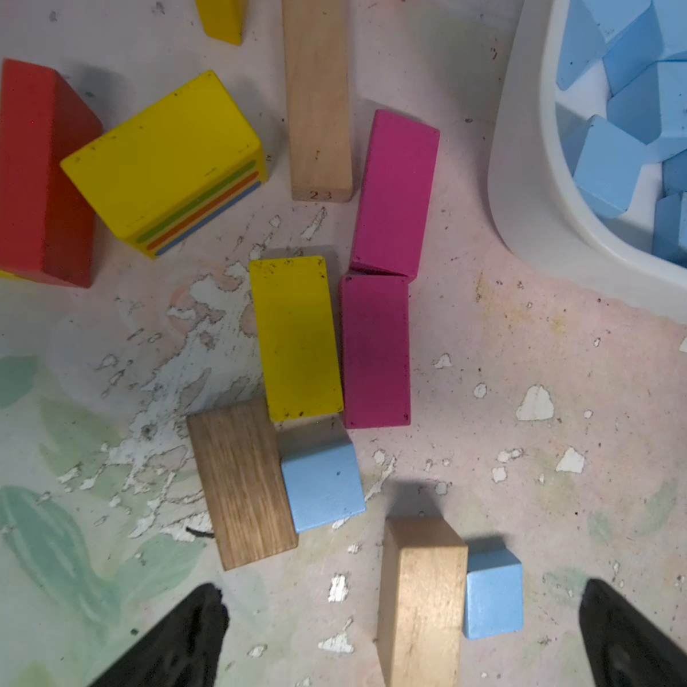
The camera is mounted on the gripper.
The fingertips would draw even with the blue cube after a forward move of 53 mm.
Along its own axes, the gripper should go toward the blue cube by 43 mm right and 80 mm down.
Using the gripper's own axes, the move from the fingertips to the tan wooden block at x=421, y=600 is 9 mm right, 61 mm down and 37 mm forward.
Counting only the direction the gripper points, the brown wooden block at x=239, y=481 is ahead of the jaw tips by 53 mm.
